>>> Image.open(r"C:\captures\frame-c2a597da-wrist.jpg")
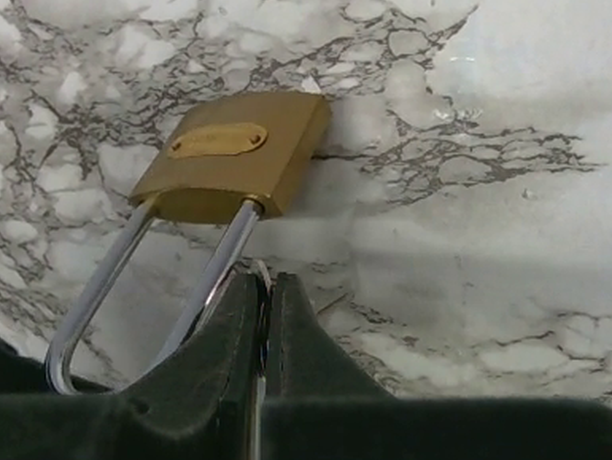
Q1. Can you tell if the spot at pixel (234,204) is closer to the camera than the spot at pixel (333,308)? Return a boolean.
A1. true

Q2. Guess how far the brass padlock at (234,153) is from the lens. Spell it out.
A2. seven inches

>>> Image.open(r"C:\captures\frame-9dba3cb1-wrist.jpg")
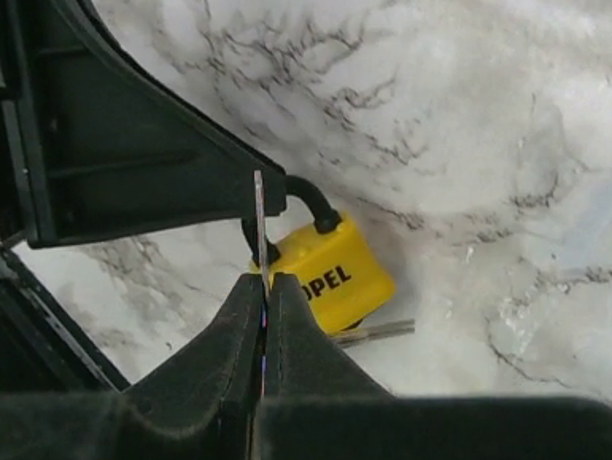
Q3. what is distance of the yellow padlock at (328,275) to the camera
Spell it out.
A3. nine inches

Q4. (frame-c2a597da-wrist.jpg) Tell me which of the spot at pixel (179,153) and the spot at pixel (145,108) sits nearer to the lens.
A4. the spot at pixel (179,153)

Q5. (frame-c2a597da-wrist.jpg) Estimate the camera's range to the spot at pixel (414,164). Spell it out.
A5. eight inches

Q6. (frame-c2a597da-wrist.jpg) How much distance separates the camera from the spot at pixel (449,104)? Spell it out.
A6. eight inches

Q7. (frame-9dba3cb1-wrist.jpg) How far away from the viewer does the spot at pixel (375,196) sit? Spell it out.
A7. ten inches

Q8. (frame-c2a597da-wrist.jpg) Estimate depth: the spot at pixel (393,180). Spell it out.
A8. eight inches

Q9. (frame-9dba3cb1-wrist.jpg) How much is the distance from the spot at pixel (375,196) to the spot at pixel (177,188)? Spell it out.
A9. four inches

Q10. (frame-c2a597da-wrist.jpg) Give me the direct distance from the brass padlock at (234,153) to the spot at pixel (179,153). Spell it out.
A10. one inch

